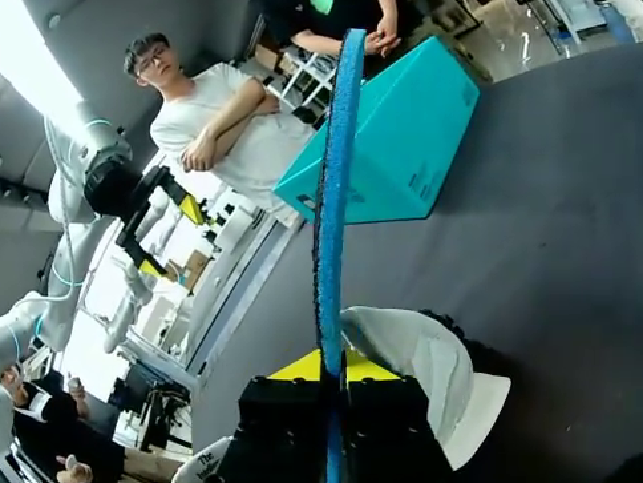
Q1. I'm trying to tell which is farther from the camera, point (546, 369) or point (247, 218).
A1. point (247, 218)

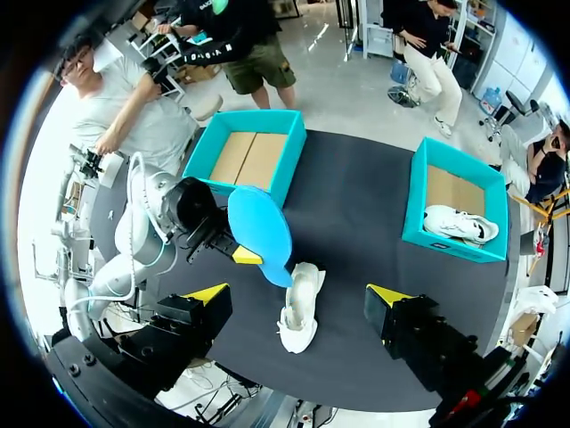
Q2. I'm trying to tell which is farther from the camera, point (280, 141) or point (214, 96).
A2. point (214, 96)

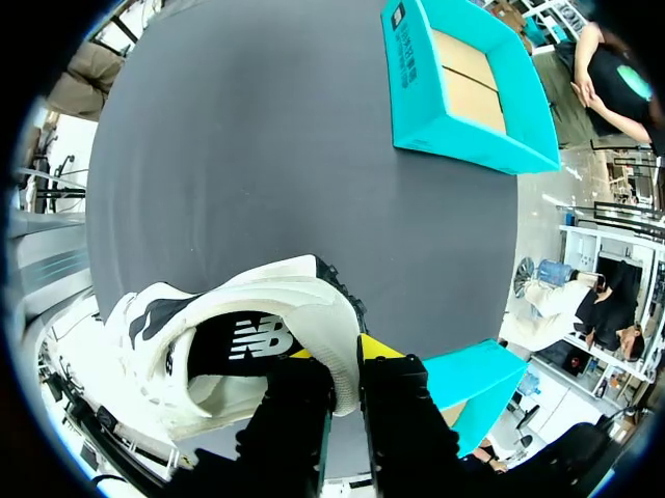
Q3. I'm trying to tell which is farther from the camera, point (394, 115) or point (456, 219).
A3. point (456, 219)

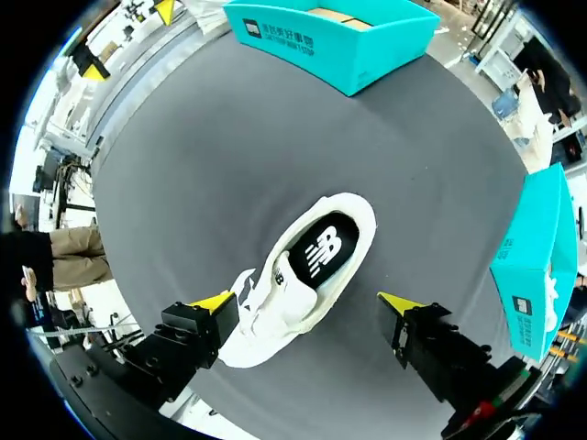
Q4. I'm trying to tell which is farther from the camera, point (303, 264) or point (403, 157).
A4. point (403, 157)

